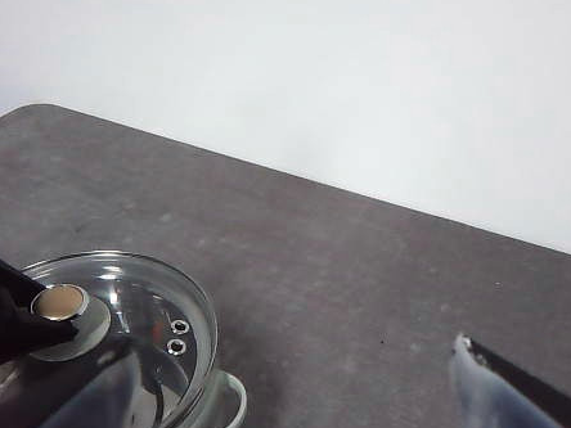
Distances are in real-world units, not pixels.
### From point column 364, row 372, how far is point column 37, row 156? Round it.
About 65 cm.

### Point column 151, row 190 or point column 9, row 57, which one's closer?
Point column 151, row 190.

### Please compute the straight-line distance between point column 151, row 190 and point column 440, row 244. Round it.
About 45 cm.

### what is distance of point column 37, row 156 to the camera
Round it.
About 97 cm.

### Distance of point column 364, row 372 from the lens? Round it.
About 65 cm.

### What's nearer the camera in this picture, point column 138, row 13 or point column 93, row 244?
Point column 93, row 244.

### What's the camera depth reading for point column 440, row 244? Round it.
About 84 cm.

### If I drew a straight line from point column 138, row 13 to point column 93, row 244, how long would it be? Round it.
About 38 cm.

